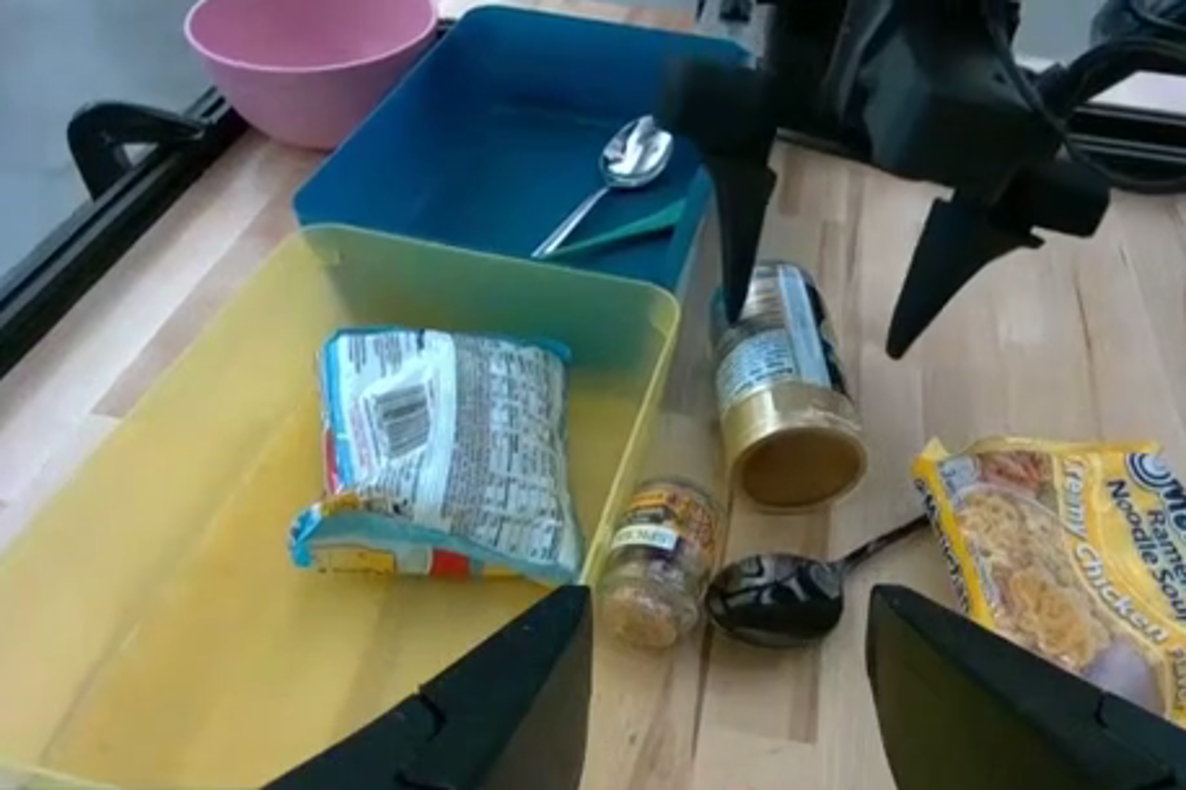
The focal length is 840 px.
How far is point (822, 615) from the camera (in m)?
0.327
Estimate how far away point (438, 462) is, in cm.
31.3
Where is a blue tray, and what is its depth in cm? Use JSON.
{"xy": [472, 177], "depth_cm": 53.6}
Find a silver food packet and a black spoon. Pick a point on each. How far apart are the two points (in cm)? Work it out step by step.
Silver food packet: at (446, 451), depth ≈ 31.6 cm
Black spoon: at (780, 599), depth ≈ 32.2 cm
Offset in the image plane ≈ 13.8 cm
Depth offset = 32.2 - 31.6 = 0.6 cm
Distance = √(offset in the image plane² + depth offset²) = √(13.8² + 0.6²) = 13.8 cm
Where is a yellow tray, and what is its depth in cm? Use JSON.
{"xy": [133, 594], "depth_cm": 32.8}
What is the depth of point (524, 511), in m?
0.320
